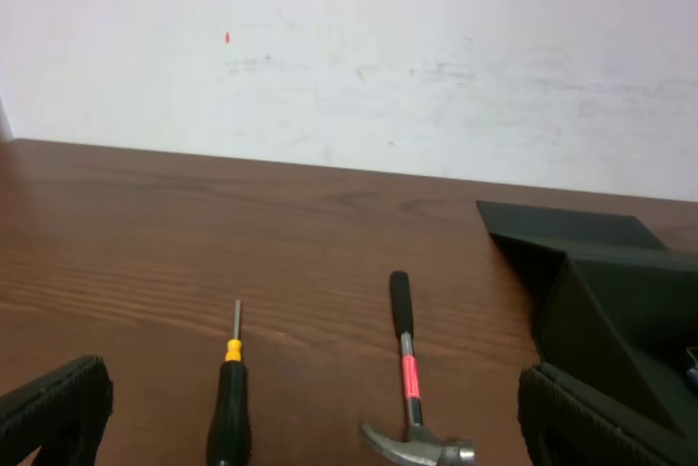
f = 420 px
**from the fingertips, is the screwdriver under 3 inches away**
no

